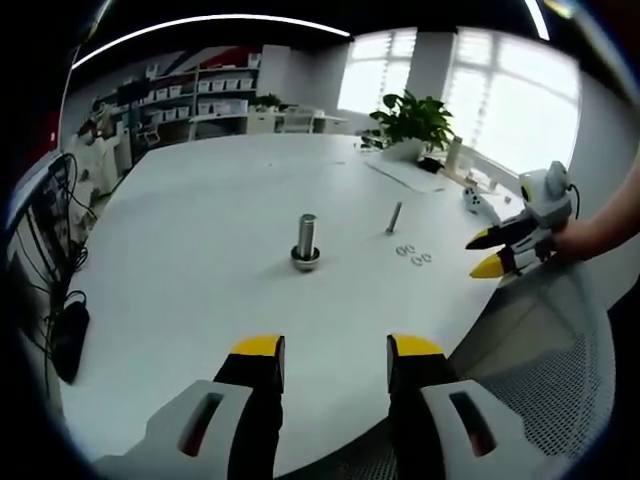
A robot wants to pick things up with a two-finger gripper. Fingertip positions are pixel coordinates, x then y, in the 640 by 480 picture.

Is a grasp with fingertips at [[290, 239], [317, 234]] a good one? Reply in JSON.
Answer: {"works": true}

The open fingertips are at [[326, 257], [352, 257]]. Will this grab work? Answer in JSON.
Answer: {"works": false, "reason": "misses"}

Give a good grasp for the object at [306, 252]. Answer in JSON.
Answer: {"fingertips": [[285, 238], [327, 239]]}

